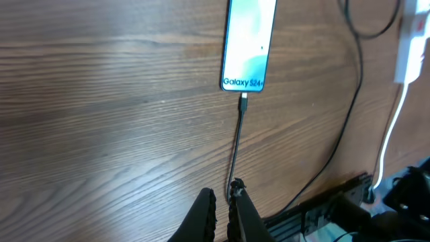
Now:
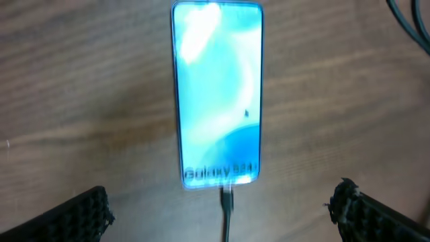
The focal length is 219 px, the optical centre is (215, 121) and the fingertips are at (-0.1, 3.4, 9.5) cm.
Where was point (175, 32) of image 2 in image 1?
out of view
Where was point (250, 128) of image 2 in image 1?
[262, 57]
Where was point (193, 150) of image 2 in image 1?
[231, 65]
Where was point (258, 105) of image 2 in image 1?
[268, 43]
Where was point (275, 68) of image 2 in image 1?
[278, 24]
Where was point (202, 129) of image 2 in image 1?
[237, 52]
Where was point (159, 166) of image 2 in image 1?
[208, 73]
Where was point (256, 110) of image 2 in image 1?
[267, 46]
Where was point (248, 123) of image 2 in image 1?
[262, 53]
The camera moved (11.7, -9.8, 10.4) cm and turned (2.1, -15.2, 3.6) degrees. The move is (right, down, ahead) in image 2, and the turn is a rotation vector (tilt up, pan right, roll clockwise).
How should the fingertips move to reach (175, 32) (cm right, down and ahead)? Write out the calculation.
Match in image 1: out of view, so can't triangulate
Depth ≈ 16.9 cm
Right of the camera = (x - centre x) * depth / focal length = (175 - 215) * 16.9 / 219 = -3.1 cm
Down from the camera = (y - centre y) * depth / focal length = (32 - 121) * 16.9 / 219 = -6.9 cm
From the fingertips = (right, down, depth) - fingertips = (-3.1, -6.9, 16.9) - (-0.1, 3.4, 9.5) = (-3.0, -10.3, 7.4) cm
Would closing now pinch that exact spot? no
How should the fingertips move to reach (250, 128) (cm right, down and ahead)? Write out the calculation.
Match in image 1: (262, 57)
Lens distortion: small
Corrected for the turn = (262, 57) rotated by (-2.1, 15.2, -3.6) degrees = (323, 55)
Disparity in x = 323 - 250 = 73 px
Pixels from centre = 323 - 215 = 108 px
Depth = (focal length * move right - pixels from centre * move ahead) / disparity = (219 * 11.7 - 108 * 10.4) / 73 = (2562.3 - 1123.2) / 73 = 1439.1 / 73 = 19.7 cm
Right of the camera = (x - centre x) * depth / focal length = (250 - 215) * 19.7 / 219 = 3.1 cm
Down from the camera = (y - centre y) * depth / focal length = (128 - 121) * 19.7 / 219 = 0.6 cm
From the fingertips = (right, down, depth) - fingertips = (3.1, 0.6, 19.7) - (-0.1, 3.4, 9.5) = (3.2, -2.8, 10.2) cm
Would closing now pinch that exact spot? no
